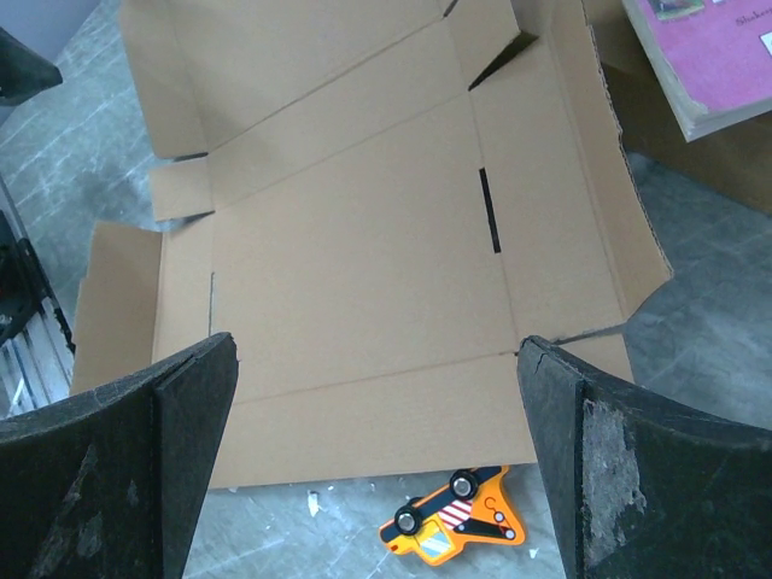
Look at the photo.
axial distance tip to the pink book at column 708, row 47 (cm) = 13
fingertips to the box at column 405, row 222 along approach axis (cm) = 16
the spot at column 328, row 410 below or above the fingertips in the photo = below
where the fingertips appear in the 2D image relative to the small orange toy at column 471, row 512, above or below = above
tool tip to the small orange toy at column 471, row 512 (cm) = 16
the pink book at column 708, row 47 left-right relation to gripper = right
